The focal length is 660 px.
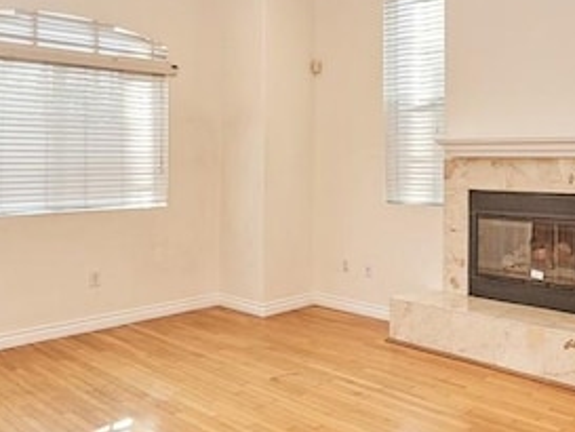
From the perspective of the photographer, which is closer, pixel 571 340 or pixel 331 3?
pixel 571 340

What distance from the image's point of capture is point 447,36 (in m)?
4.97

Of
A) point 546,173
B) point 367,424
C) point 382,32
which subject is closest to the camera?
point 367,424

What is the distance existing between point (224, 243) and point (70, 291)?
148 centimetres

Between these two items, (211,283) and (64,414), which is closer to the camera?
(64,414)

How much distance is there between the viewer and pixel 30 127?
15.0 ft

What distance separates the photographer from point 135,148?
17.3ft

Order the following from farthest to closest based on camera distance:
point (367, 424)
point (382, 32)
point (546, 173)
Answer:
point (382, 32)
point (546, 173)
point (367, 424)

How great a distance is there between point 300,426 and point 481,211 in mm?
2262

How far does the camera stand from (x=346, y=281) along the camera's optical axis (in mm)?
5835

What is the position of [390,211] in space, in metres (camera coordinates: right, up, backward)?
(0.83, 0.05, -5.44)

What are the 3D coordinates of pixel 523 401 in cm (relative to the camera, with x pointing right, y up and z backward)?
(130, -101, -382)

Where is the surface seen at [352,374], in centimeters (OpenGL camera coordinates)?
(40, -97, -421)

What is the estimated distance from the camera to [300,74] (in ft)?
19.0

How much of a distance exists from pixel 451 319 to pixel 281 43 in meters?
2.67

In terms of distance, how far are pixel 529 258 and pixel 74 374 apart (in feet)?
10.2

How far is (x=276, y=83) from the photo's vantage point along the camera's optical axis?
5565 millimetres

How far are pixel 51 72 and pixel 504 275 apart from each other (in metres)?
3.57

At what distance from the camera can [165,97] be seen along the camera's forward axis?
17.8ft

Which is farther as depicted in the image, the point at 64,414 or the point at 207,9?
the point at 207,9

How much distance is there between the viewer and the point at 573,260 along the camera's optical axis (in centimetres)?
445

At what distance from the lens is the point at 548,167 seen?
4.48 meters

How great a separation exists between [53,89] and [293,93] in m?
2.07
